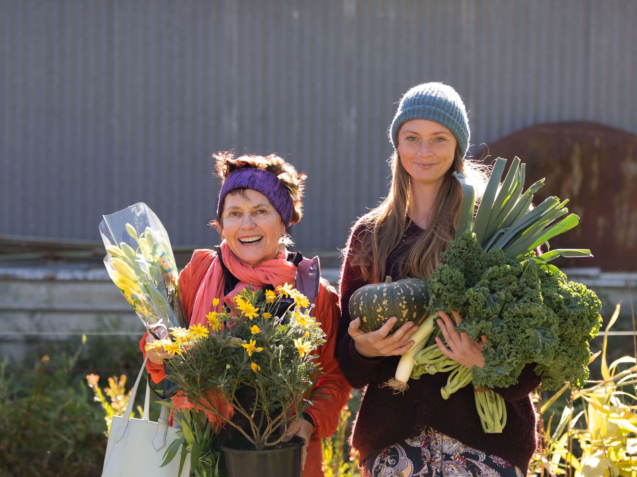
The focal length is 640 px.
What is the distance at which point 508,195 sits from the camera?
2140mm

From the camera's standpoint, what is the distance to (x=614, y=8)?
22.7ft

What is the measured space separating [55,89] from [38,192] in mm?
1158

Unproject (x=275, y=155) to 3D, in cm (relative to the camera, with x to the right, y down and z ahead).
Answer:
(-16, -32, 246)

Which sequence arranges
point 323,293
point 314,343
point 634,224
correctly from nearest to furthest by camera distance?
point 314,343 < point 323,293 < point 634,224

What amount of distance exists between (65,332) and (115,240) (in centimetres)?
387

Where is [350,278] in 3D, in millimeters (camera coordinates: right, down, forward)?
(117, 146, 2315)

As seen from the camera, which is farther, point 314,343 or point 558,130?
point 558,130

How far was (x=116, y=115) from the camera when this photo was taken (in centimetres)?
730

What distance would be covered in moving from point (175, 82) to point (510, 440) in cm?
614

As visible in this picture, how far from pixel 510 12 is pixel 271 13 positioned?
8.65ft

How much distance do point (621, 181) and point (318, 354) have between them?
537cm

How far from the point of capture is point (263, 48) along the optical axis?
7.14 metres

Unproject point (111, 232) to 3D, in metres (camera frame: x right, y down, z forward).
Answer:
(-0.79, -0.02, 2.52)

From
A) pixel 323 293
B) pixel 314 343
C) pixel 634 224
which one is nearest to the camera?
pixel 314 343

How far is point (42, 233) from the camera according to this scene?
24.2 feet

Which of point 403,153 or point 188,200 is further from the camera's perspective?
point 188,200

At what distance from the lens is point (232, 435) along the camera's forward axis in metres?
2.05

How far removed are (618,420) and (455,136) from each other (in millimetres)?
1564

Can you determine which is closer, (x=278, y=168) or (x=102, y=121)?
(x=278, y=168)

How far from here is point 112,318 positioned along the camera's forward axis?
19.2 feet

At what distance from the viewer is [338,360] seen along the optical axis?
2193mm

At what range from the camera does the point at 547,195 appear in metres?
6.30
